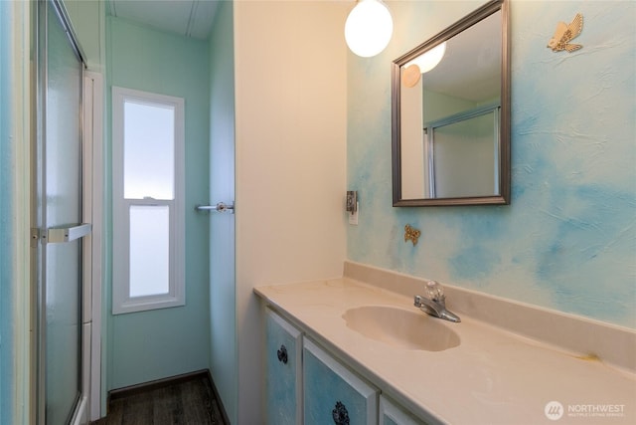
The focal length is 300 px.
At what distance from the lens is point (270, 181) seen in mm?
1532

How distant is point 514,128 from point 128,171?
2.17 meters

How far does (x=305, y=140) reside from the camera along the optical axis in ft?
5.30

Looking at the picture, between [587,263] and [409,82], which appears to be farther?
[409,82]

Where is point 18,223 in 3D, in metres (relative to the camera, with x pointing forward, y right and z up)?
(0.74, -0.75, -0.03)

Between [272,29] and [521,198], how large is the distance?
1395mm

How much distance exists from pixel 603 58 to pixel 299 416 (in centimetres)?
141

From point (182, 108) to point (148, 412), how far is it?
1.98 meters

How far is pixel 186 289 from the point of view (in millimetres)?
2139

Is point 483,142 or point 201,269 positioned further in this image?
point 201,269

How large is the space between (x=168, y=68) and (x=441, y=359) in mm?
2370

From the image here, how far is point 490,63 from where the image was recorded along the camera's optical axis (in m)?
1.02

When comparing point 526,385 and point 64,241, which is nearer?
point 526,385

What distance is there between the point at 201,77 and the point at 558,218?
2.29 metres

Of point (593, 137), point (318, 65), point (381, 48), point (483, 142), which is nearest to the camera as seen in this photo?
point (593, 137)

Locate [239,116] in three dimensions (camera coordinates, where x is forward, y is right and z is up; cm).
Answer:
(146, -38, 47)

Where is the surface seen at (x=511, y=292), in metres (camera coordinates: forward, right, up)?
(0.95, 0.61, -0.25)

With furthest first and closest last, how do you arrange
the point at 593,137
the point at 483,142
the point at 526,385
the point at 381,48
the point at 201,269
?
the point at 201,269 > the point at 381,48 > the point at 483,142 > the point at 593,137 > the point at 526,385

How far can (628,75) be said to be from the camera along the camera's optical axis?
709 mm

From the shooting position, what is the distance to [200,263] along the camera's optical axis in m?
2.18

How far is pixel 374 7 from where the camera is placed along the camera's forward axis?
123 centimetres

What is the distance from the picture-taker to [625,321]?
2.34 feet

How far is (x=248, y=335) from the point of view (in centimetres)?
147
